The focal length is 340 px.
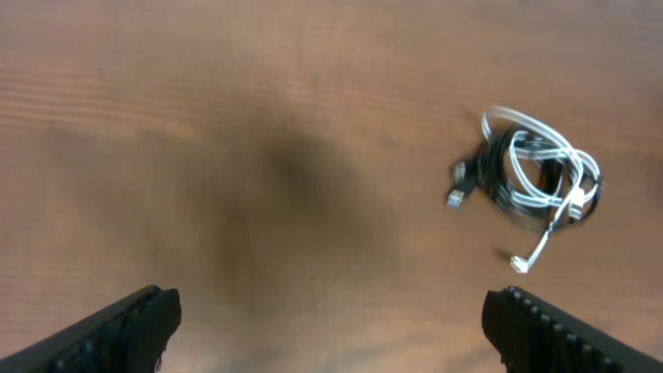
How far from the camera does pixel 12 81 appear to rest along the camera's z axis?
11.64 inches

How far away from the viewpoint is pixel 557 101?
0.408 m

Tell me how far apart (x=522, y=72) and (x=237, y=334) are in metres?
0.431

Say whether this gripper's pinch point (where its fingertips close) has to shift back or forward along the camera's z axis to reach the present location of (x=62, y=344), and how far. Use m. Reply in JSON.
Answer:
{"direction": "back", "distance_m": 0.034}

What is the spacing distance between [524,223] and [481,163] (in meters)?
0.075

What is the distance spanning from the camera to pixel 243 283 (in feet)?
0.878

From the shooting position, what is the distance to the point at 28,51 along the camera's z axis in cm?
30.9

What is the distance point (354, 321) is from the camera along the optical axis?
0.272m

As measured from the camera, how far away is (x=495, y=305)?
90mm

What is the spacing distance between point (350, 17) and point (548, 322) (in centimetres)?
40.0

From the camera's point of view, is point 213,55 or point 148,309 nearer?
point 148,309

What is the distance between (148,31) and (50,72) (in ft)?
0.313

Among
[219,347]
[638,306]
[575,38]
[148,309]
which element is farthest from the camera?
[575,38]

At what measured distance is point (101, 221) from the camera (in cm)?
26.6

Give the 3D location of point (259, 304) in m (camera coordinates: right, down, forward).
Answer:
(-0.059, 0.092, 0.264)

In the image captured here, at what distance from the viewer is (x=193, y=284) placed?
0.855 feet

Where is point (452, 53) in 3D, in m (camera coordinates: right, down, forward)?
(0.143, -0.162, 0.406)

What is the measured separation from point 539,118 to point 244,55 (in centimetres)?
34.1

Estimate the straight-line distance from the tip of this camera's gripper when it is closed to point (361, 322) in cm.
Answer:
19.4

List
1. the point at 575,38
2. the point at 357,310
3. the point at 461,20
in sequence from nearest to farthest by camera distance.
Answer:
1. the point at 357,310
2. the point at 461,20
3. the point at 575,38

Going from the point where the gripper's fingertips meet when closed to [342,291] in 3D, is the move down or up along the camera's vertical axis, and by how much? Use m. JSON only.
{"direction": "down", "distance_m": 0.053}

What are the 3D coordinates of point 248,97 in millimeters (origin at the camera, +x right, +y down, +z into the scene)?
(-85, -88, 332)

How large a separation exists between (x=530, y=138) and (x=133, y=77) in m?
0.401

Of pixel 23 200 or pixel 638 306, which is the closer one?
pixel 23 200

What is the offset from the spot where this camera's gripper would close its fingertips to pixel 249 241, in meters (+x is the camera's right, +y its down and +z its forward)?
(-0.070, 0.012, 0.186)

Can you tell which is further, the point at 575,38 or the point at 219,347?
the point at 575,38

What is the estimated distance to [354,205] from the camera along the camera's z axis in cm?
31.0
